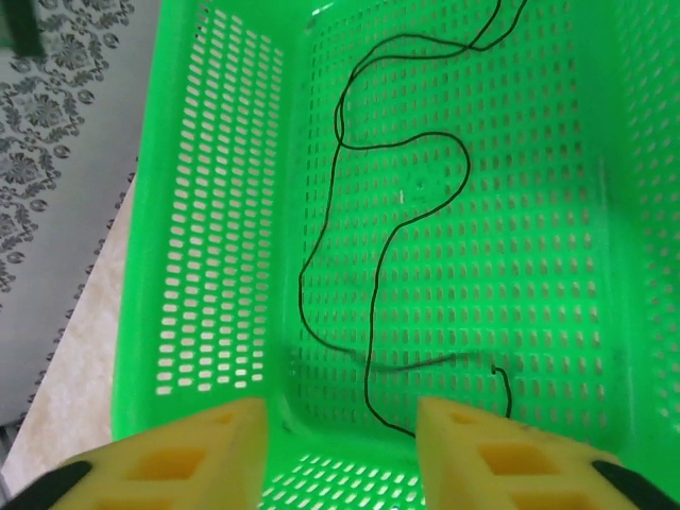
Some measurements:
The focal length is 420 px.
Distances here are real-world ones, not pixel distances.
Operator: Measure the spot at pixel [133, 345] to the spot at pixel [116, 153], straight line. Roughly is fine.
Robot: I get 32cm.
Operator: depth from camera for the spot at pixel [338, 28]
Roughly is fine.
Robot: I'd say 30cm.
Operator: Out of the spot at pixel [459, 413] and the spot at pixel [509, 286], which is closer in?
Robot: That would be the spot at pixel [459, 413].
Operator: Which of these is closer to the viewer: the spot at pixel [547, 29] or the spot at pixel [116, 153]?
Robot: The spot at pixel [547, 29] is nearer.
Operator: What distance separates the spot at pixel [168, 358] from the camera? Roughly is fine.
Robot: That's 22cm.
Operator: How far is the spot at pixel [509, 286] away from the spot at pixel [459, 413]? Roughly is fine.
Robot: roughly 15cm
Operator: What is the depth value of the spot at pixel [133, 345]? Roughly is fine.
Robot: 21cm.
